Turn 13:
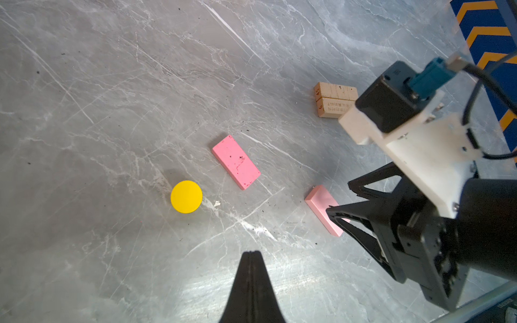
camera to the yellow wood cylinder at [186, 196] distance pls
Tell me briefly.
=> Maybe 18.0 cm.
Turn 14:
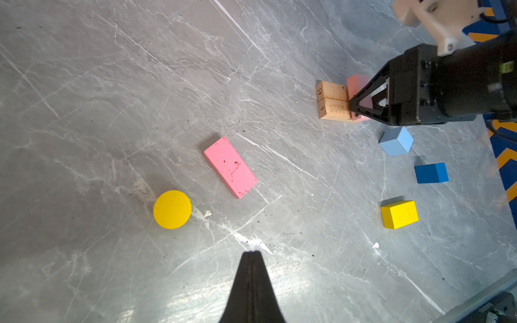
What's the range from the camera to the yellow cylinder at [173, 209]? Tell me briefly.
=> The camera is 15.4 cm from the yellow cylinder at [173, 209].
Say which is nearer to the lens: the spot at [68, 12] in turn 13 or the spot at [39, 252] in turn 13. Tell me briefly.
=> The spot at [39, 252] in turn 13.
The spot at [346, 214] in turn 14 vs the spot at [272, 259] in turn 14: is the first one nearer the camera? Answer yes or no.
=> No.
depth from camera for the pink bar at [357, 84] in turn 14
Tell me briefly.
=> Close to 26.4 cm.
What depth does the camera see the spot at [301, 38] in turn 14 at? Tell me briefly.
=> The spot at [301, 38] in turn 14 sits about 28.4 cm away.
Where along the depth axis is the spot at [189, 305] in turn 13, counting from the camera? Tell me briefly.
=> Depth: 18.7 cm.
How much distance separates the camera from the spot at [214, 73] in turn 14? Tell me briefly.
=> 22.2 cm from the camera.
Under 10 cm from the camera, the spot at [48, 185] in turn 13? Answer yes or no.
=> No.
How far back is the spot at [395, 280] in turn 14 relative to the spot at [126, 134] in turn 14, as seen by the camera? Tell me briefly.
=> 8.9 cm.
